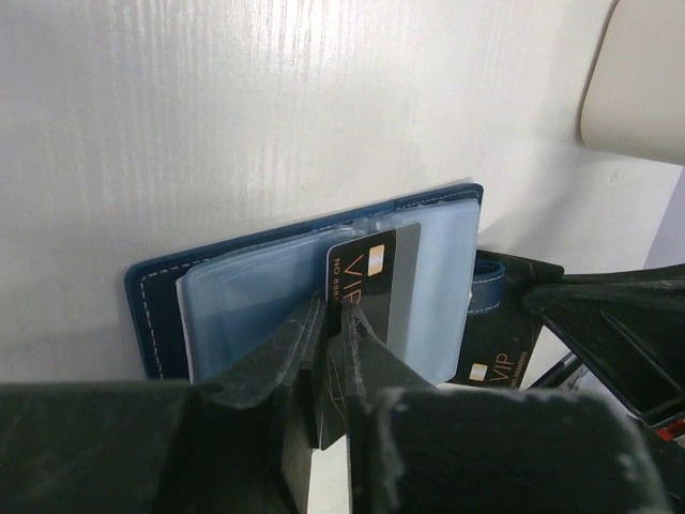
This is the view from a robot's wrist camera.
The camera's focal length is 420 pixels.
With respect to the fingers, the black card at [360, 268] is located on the right.
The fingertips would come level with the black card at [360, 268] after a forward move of 11 mm.
